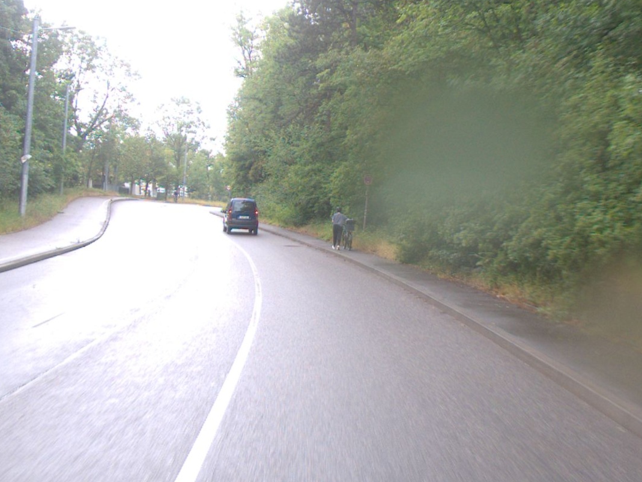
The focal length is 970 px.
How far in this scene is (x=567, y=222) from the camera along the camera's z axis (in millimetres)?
13427

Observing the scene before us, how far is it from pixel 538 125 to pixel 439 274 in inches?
289

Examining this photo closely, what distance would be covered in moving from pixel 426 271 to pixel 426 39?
5.72 metres

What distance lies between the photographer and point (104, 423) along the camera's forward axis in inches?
293

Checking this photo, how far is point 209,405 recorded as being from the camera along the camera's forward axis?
26.6 ft

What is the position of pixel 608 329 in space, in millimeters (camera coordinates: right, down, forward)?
(3666, 1066, 12225)

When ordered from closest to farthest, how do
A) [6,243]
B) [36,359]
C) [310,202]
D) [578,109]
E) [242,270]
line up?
[36,359] → [578,109] → [242,270] → [6,243] → [310,202]

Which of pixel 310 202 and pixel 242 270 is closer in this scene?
pixel 242 270

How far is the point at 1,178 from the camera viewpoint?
4359 cm

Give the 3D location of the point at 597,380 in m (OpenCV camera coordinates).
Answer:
(2.47, 1.19, 8.60)

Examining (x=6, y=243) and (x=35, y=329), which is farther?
(x=6, y=243)

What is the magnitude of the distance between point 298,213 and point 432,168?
3675 centimetres

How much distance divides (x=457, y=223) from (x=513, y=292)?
3954mm

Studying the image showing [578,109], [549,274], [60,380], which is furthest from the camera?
[549,274]

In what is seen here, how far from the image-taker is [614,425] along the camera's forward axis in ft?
24.2

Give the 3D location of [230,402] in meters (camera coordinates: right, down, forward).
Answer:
(-0.77, 1.32, 8.38)

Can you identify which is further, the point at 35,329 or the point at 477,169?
the point at 477,169

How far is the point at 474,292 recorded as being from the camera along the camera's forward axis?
1785 centimetres

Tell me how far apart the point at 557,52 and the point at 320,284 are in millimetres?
7743

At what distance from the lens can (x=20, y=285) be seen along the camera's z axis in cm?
1954

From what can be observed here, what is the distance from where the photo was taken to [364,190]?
4106 cm

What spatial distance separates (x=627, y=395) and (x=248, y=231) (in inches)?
1721

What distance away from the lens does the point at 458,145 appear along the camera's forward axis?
23154 mm
